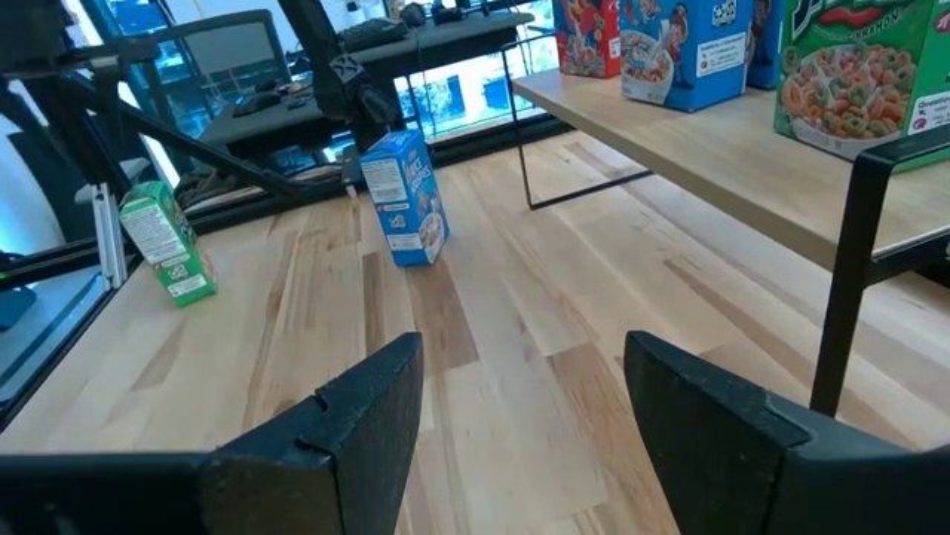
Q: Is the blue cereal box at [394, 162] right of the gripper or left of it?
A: That's left.
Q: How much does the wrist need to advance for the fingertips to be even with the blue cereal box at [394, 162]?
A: About 35.5cm.
